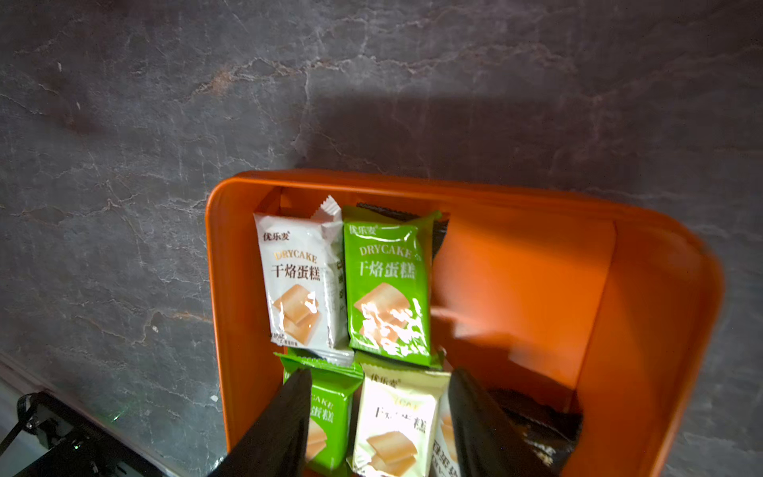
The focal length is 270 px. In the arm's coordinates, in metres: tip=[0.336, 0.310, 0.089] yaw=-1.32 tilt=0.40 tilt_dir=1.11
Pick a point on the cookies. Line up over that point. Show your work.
Cookies: at (388, 284)
Where the gripper would land: (405, 321)
Offset right in the picture: about -0.009 m
Offset up in the picture: about 0.017 m
Picture right, in the arm's axes = (cos(yaw), sin(yaw)) = (cos(-1.32), sin(-1.32)) = (0.248, -0.969)
Picture up, in the arm's axes = (-sin(yaw), cos(yaw)) = (0.969, 0.248)
Move = offset right * picture right + offset up * picture up = -0.009 * (0.248, -0.969) + 0.017 * (0.969, 0.248) = (0.014, 0.013) m
Goal = tip + move = (0.336, 0.310) + (0.014, 0.013) = (0.350, 0.323) m
Length of the move = sqrt(0.014^2 + 0.013^2) = 0.019 m
Already lined up (within 0.02 m)? 0.019 < 0.02, so yes
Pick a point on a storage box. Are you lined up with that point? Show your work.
Storage box: at (643, 330)
Where the gripper would land: (405, 321)
Offset right in the picture: about 0.093 m
Offset up in the picture: about 0.015 m (measured in the arm's xy plane; from this camera angle, the point appears below the landing spot)
Picture right, in the arm's axes = (cos(yaw), sin(yaw)) = (cos(-1.32), sin(-1.32)) = (0.248, -0.969)
Picture up, in the arm's axes = (-sin(yaw), cos(yaw)) = (0.969, 0.248)
Move = offset right * picture right + offset up * picture up = 0.093 * (0.248, -0.969) + 0.015 * (0.969, 0.248) = (0.038, -0.086) m
Goal = tip + move = (0.336, 0.310) + (0.038, -0.086) = (0.374, 0.224) m
Length of the move = sqrt(0.038^2 + (-0.086)^2) = 0.094 m
Lined up (within 0.02 m)? 0.094 >= 0.02, so no
